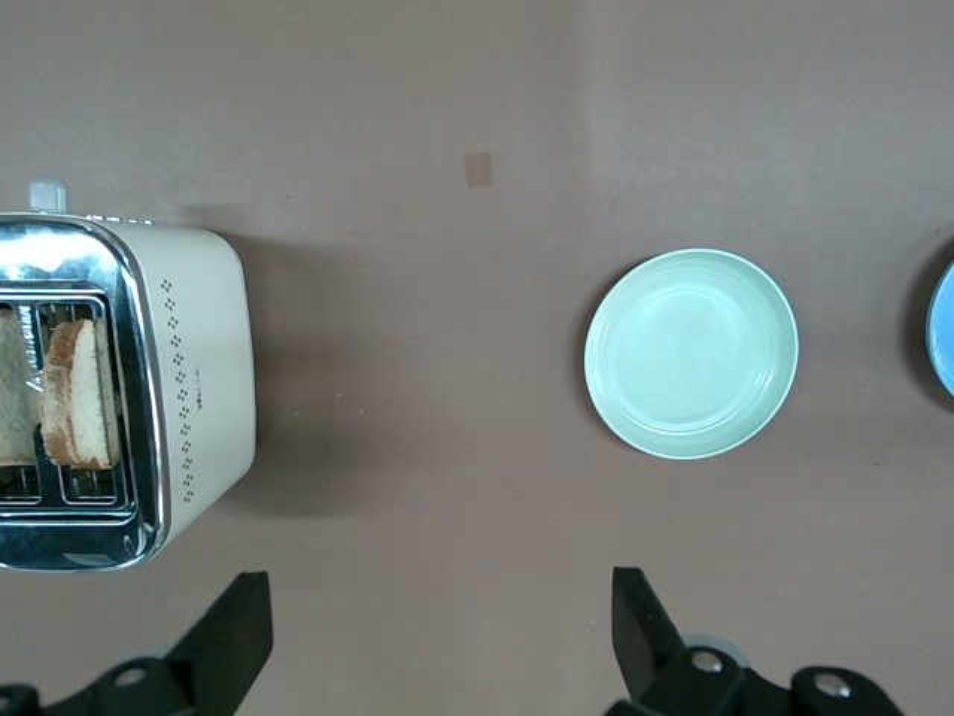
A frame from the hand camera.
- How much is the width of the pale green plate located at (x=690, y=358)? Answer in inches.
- Looks like 7.8in.
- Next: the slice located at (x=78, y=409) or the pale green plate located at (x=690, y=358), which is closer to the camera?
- Should be the slice.
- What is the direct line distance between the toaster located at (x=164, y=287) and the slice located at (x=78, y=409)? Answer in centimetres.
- My estimate is 9.8cm.
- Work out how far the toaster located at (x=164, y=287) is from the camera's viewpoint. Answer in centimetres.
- Maybe 39.9cm.
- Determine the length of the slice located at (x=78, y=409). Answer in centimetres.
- My estimate is 9.3cm.
